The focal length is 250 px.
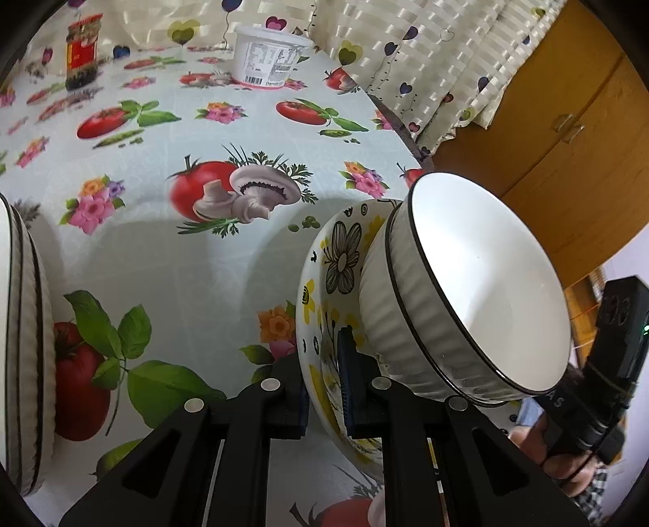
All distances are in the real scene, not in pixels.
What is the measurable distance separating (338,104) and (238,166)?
0.798ft

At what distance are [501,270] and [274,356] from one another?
16.9 centimetres

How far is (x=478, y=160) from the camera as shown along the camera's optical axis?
71.9 centimetres

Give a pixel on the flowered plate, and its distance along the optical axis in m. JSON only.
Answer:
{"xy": [341, 259], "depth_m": 0.138}

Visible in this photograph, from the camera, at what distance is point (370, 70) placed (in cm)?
50.1

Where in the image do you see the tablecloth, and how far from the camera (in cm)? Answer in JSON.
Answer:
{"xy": [194, 259], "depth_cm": 13.5}

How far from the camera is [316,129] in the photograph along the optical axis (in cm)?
26.0

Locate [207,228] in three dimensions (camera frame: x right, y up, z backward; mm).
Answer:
(-74, 28, -147)

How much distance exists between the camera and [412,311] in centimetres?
8.8

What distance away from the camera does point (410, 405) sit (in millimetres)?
65

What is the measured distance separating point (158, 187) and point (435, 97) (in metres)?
0.862

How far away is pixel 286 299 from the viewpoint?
0.481ft

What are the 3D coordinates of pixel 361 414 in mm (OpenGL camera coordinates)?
(12, -44, -67)

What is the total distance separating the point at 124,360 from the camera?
0.092m

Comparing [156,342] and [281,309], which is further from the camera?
[281,309]

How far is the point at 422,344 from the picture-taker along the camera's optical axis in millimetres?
87

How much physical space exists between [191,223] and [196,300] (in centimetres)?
5.4

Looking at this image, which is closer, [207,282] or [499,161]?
[207,282]

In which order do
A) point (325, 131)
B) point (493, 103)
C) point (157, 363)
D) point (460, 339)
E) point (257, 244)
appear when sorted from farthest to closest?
point (493, 103) > point (325, 131) > point (257, 244) > point (157, 363) > point (460, 339)
